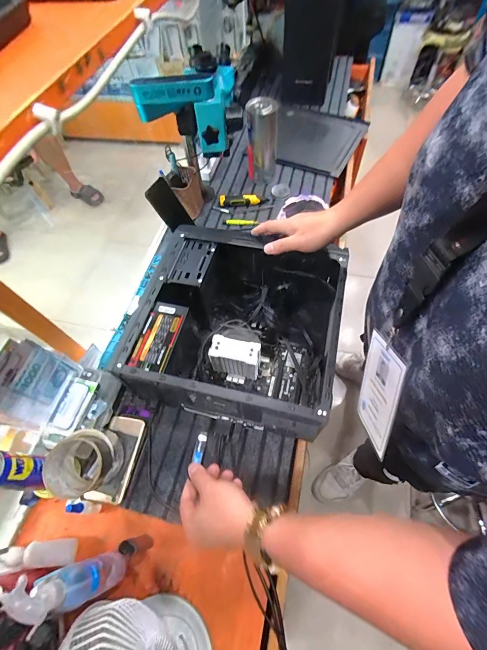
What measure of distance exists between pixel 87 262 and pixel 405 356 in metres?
2.215

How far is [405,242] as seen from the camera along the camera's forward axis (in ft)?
1.091

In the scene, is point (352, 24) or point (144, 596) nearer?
point (144, 596)

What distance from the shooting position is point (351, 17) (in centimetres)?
128.6

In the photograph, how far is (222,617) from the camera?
1.537 feet

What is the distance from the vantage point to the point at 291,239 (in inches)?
21.00

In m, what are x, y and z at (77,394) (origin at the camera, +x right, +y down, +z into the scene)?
(-0.307, 0.129, 0.570)

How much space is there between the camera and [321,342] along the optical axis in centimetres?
64.5

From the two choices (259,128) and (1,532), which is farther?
(259,128)

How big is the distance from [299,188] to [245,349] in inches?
24.80

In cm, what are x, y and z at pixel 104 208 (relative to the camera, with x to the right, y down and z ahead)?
(-108.2, -90.9, 241.3)

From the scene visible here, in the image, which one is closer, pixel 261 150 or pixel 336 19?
pixel 261 150

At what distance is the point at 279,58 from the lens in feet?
4.382

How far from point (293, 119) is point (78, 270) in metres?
1.633

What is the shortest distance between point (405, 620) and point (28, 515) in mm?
619

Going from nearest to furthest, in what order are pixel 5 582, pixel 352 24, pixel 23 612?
pixel 23 612 → pixel 5 582 → pixel 352 24

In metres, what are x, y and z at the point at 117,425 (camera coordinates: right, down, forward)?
(-0.246, 0.196, 0.602)

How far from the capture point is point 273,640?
0.453m

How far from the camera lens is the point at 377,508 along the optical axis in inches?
48.32

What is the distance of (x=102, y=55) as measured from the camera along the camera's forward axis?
0.296m

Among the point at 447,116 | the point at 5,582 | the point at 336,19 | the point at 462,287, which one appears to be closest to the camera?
the point at 462,287

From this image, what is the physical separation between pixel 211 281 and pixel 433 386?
507 millimetres

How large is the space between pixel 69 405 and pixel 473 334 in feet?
1.977
